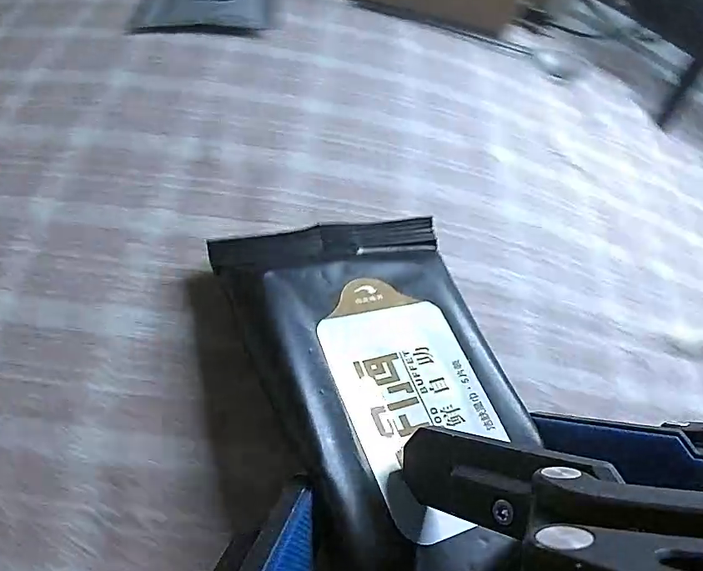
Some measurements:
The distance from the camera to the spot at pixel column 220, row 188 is 19.3 cm.
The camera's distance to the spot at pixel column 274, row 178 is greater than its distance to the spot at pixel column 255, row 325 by 6.9 cm.
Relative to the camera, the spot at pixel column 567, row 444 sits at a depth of 12.3 cm.
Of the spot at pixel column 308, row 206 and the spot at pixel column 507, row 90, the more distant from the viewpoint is the spot at pixel column 507, row 90.
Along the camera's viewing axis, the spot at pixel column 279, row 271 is 14.1 cm out.
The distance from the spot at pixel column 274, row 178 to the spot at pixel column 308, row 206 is 1.9 cm.
